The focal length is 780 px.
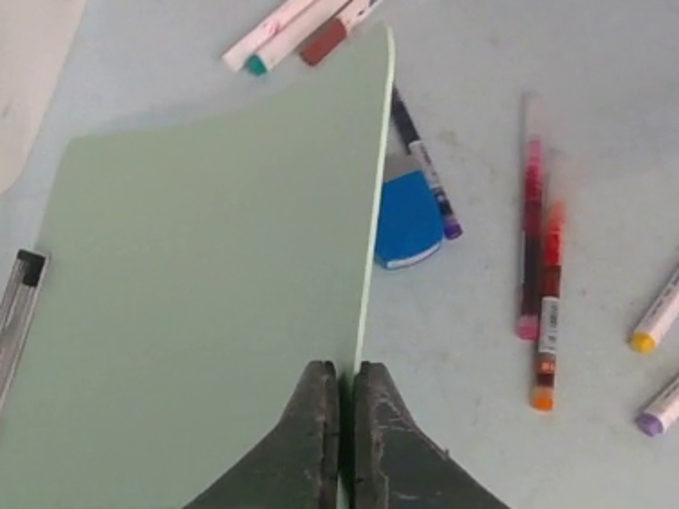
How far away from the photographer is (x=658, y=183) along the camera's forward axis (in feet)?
1.407

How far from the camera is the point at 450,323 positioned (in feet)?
1.330

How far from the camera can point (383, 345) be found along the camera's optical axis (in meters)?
0.403

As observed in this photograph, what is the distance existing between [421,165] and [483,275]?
69 millimetres

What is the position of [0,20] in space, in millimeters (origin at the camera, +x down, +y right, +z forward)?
(-117, -169, 396)

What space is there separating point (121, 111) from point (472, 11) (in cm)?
21.6

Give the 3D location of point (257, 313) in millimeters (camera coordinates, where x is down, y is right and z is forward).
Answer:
(16, -22, 212)

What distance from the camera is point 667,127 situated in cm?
44.0

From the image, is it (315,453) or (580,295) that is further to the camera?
(580,295)

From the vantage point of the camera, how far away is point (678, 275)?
405 mm

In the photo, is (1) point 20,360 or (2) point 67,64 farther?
(2) point 67,64

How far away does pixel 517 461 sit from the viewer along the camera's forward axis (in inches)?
14.96

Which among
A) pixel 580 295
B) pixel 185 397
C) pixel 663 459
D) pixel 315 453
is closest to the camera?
pixel 315 453

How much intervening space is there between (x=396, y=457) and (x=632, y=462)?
0.324 m

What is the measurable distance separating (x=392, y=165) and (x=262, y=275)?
231 mm

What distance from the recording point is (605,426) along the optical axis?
15.13 inches

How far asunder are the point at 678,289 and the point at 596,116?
11.2 centimetres

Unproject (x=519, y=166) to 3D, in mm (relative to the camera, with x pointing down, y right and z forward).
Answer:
(-49, 101, 435)

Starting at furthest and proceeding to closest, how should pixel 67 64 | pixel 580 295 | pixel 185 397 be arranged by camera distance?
1. pixel 67 64
2. pixel 580 295
3. pixel 185 397

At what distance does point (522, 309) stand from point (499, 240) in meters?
0.042

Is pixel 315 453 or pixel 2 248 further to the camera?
pixel 2 248

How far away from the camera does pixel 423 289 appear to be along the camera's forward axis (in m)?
0.412

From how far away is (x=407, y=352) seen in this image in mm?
401
